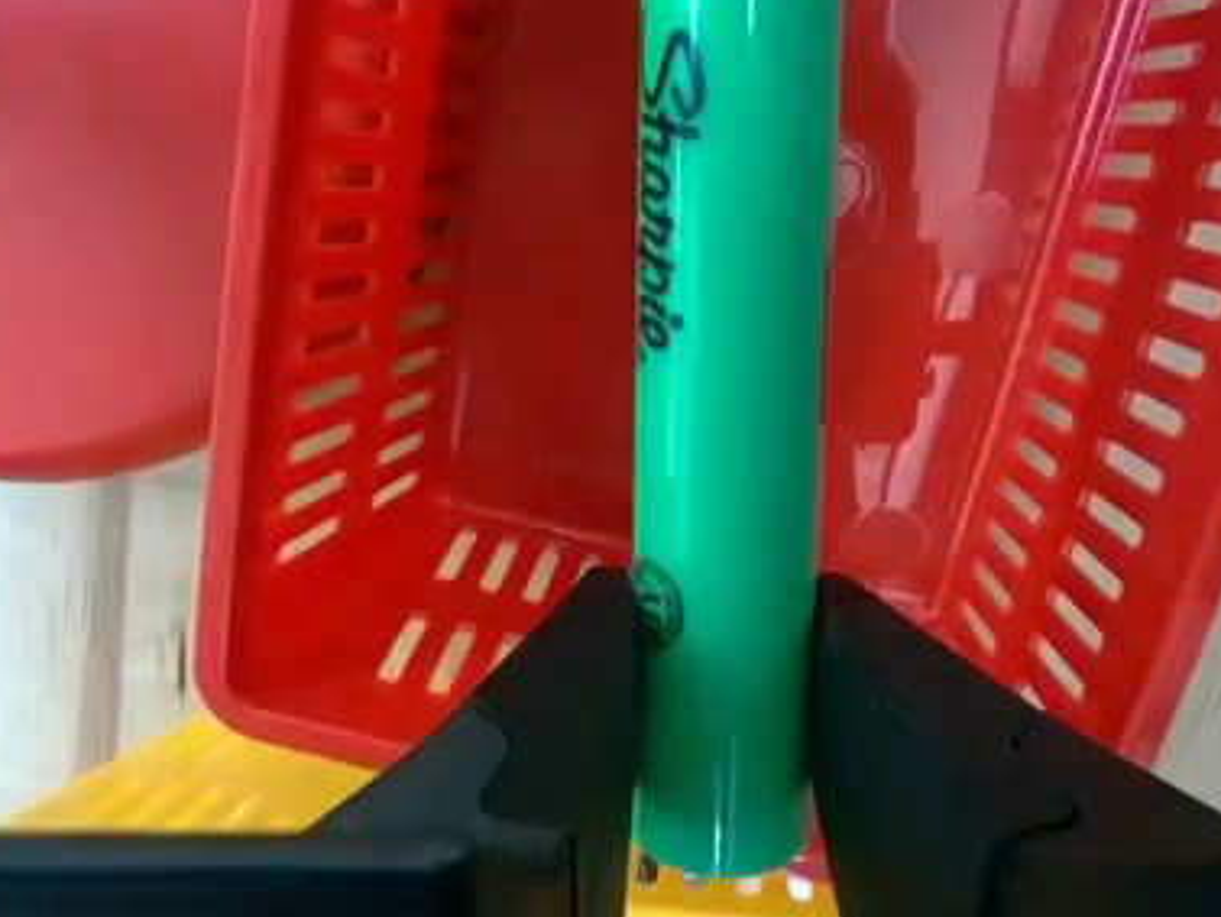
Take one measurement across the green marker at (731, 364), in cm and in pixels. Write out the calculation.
Actual size ≈ 1.5 cm
Edges: (638, 362), (819, 367)
Apparent size = √((819 - 638)² + (367 - 362)²) = 181 px
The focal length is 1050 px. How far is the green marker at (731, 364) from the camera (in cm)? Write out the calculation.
Depth = focal length × actual size / apparent size = 1050 × 1.5 / 181 = 8.7 cm
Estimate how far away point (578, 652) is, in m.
0.084
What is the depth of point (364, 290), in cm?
13.8
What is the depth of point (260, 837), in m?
0.036
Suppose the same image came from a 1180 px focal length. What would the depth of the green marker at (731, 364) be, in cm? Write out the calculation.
Depth = focal length × actual size / apparent size = 1180 × 1.5 / 181 = 9.8 cm
